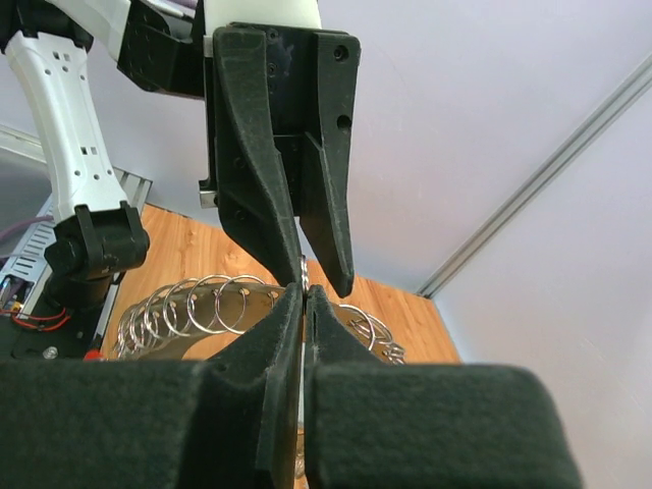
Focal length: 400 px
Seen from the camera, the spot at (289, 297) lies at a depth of 125 mm.
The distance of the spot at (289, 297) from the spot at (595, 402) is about 749 mm.
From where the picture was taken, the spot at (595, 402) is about 655 mm away.
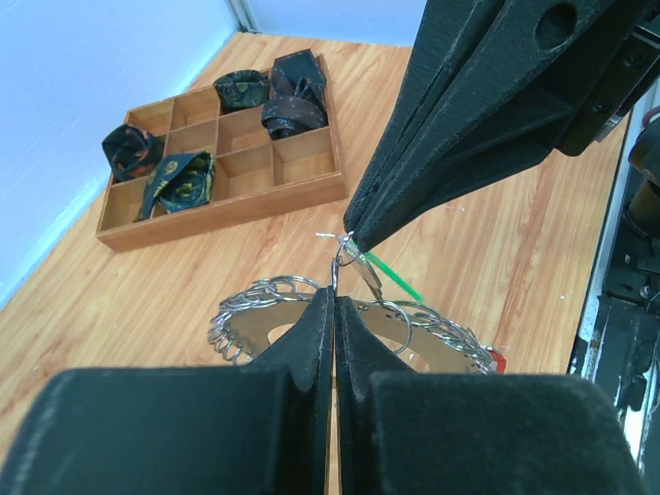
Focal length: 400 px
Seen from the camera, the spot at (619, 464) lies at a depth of 30 mm.
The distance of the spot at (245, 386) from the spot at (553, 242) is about 472 mm.
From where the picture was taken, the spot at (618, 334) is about 378 mm away.
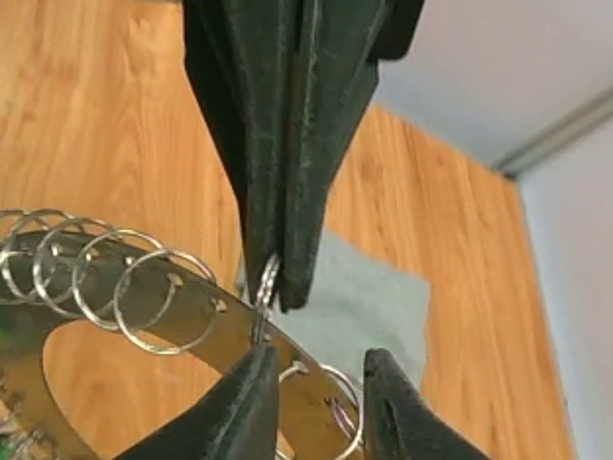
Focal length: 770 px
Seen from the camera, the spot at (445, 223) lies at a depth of 852 mm.
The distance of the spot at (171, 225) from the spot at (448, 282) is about 334 mm.
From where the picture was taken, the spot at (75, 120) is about 587 mm away.
